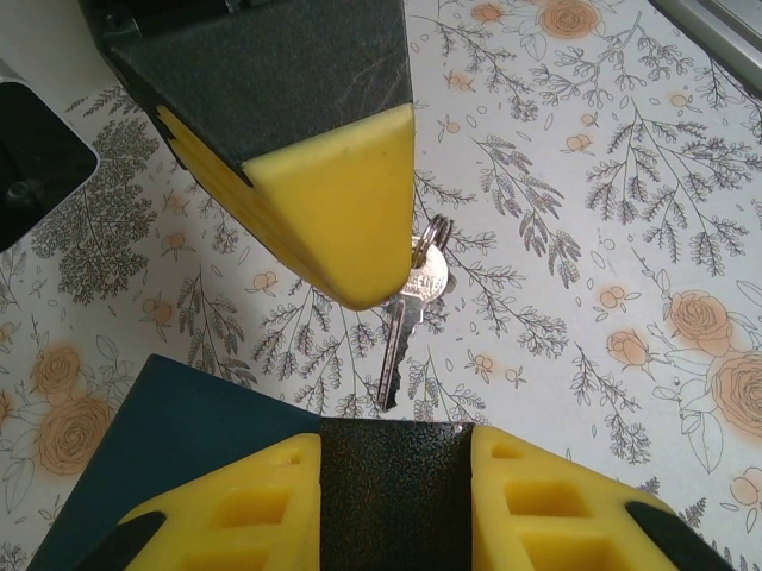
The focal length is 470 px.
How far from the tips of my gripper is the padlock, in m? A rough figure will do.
0.01 meters
